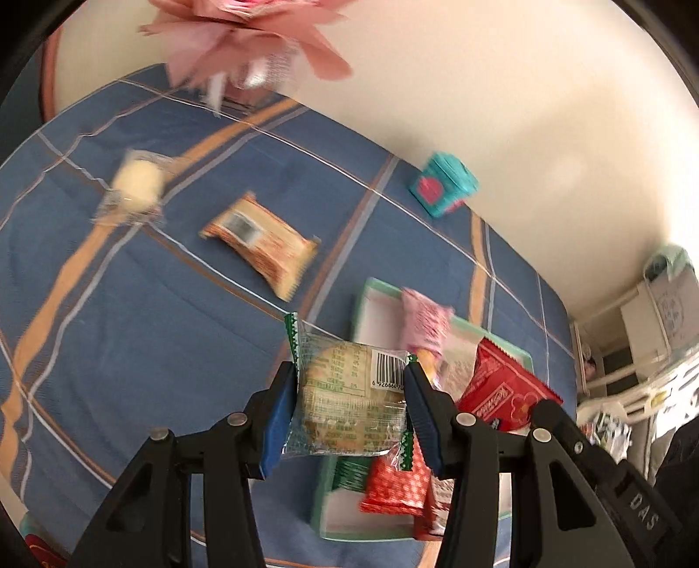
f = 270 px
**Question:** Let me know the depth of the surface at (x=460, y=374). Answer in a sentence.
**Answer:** Measured from the camera, the surface at (x=460, y=374) is 10.3 inches away.

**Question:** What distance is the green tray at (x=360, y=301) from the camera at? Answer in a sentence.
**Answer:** From where the picture was taken, the green tray at (x=360, y=301) is about 10.8 inches away.

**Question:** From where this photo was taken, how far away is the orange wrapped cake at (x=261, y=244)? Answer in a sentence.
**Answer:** The distance from the camera to the orange wrapped cake at (x=261, y=244) is 8.6 inches.

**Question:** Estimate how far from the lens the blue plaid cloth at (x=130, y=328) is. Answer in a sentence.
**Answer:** The camera depth at the blue plaid cloth at (x=130, y=328) is 6.5 inches.

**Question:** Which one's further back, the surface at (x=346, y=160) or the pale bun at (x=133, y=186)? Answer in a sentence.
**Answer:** Between the surface at (x=346, y=160) and the pale bun at (x=133, y=186), the greater distance from the camera belongs to the surface at (x=346, y=160).

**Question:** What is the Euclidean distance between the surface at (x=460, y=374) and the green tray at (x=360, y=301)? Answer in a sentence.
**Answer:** distance from the surface at (x=460, y=374) to the green tray at (x=360, y=301) is roughly 5.2 inches

